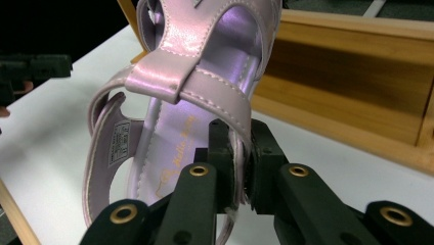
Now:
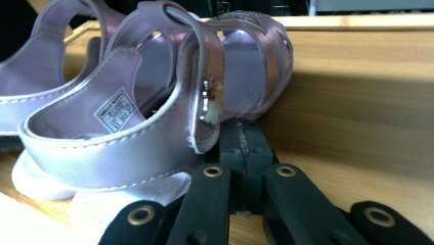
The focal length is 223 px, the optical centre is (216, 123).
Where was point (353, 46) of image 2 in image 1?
out of view
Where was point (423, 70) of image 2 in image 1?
out of view
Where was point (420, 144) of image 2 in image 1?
out of view
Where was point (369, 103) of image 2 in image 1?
out of view
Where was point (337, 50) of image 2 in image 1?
out of view
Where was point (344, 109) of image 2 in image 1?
out of view
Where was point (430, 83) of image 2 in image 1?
out of view
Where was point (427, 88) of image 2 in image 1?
out of view
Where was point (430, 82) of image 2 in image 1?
out of view
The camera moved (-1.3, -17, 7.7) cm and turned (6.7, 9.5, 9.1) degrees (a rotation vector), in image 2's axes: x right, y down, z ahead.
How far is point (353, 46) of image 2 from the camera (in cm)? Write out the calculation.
Match in image 1: out of view, so can't triangulate
Depth ≈ 17.1 cm
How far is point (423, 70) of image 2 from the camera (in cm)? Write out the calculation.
Match in image 1: out of view, so can't triangulate
Depth ≈ 14.0 cm
